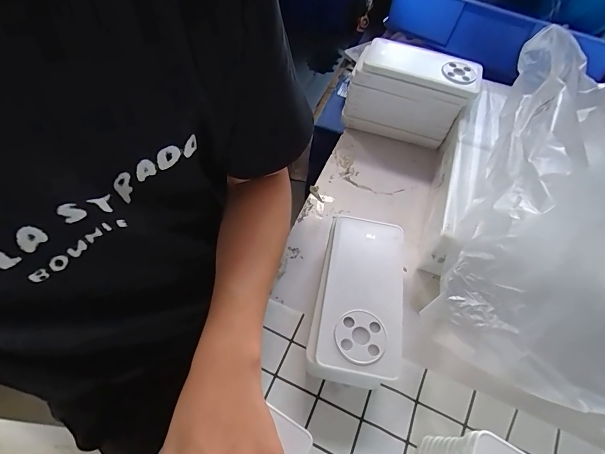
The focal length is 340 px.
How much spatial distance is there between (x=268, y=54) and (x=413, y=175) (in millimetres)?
301

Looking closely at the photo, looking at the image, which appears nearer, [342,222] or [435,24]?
[342,222]

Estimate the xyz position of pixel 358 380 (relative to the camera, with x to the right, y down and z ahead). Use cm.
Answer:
(5.9, 16.1, 35.8)

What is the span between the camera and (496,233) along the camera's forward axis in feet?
1.033

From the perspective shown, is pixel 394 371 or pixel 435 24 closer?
pixel 394 371

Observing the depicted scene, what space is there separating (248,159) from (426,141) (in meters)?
0.317

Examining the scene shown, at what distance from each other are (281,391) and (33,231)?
0.849ft

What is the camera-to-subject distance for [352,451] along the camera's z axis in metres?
0.323

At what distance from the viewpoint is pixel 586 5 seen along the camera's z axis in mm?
579

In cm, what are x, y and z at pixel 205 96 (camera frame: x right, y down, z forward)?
(-10.9, -14.6, 38.3)

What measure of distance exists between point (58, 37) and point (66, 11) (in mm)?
27

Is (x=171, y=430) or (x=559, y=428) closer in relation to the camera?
(x=171, y=430)

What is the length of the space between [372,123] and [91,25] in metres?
0.394

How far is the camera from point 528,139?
359 mm

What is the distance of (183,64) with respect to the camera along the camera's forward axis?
372 mm

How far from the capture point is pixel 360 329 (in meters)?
0.324

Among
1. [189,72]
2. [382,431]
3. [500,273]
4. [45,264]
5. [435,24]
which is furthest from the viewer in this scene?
[435,24]

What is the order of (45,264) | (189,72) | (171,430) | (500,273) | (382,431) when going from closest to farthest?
1. (45,264)
2. (171,430)
3. (500,273)
4. (382,431)
5. (189,72)

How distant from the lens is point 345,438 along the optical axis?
329 millimetres

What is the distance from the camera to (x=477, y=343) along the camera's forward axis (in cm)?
29.8

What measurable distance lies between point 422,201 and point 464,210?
112 millimetres

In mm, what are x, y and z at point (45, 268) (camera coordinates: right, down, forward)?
(-178, 29, 237)

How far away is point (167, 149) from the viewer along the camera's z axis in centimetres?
25.5
